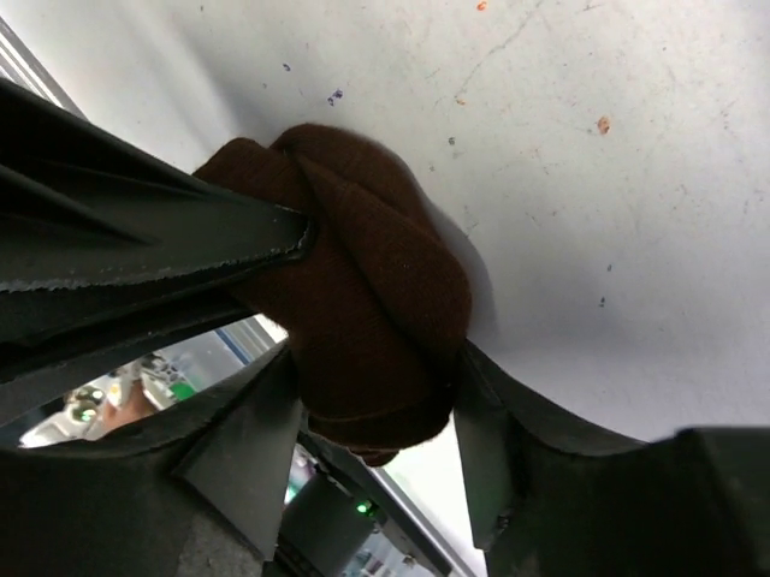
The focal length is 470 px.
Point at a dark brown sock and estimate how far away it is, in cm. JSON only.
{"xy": [373, 309], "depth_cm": 11.4}
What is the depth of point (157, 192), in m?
0.11
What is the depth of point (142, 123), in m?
0.20
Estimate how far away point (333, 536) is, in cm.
32.5
